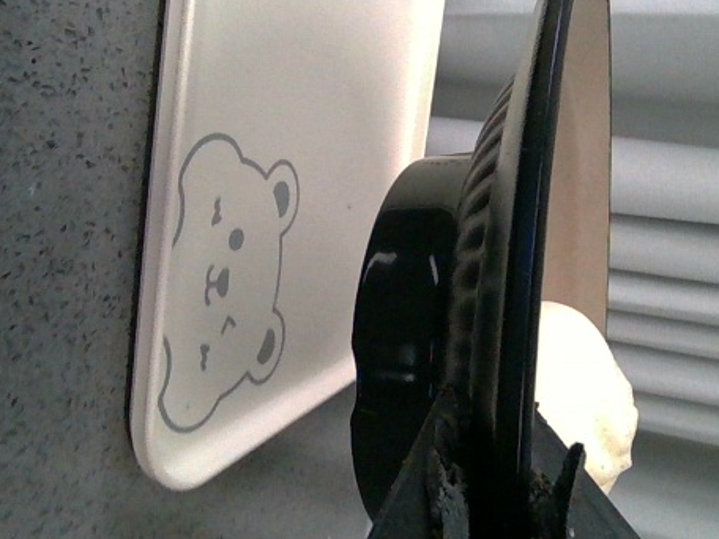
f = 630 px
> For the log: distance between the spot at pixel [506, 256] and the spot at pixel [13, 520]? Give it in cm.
15.6
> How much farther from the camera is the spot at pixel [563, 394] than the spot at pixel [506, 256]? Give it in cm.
7.1
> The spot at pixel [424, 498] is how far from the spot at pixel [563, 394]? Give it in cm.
9.0
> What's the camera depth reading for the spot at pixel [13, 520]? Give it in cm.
17.0
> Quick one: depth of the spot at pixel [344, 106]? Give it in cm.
32.5
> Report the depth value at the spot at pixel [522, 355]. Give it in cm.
7.7
